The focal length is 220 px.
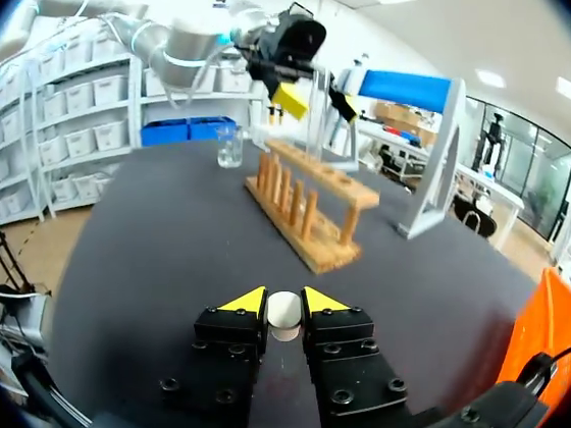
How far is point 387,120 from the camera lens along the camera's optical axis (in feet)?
9.754

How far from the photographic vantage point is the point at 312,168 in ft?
0.852

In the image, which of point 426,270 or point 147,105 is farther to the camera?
point 147,105

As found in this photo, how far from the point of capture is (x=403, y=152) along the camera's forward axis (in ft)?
9.645

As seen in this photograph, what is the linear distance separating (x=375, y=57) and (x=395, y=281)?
12.174 feet

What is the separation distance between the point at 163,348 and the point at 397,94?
19.07 inches

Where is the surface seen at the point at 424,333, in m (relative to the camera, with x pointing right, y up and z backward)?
(0.134, -0.116, -0.151)

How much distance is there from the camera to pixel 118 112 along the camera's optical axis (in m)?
1.466

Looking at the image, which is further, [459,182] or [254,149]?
[459,182]

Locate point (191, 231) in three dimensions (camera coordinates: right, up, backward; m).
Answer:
(-0.123, -0.023, -0.261)

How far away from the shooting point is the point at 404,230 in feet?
0.993

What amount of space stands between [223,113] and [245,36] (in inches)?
84.36

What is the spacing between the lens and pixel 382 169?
10.855ft

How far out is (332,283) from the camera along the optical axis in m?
0.212

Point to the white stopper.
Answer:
(283,317)

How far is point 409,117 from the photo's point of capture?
3006mm

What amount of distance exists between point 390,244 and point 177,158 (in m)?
0.544

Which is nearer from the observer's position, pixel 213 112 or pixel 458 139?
pixel 458 139
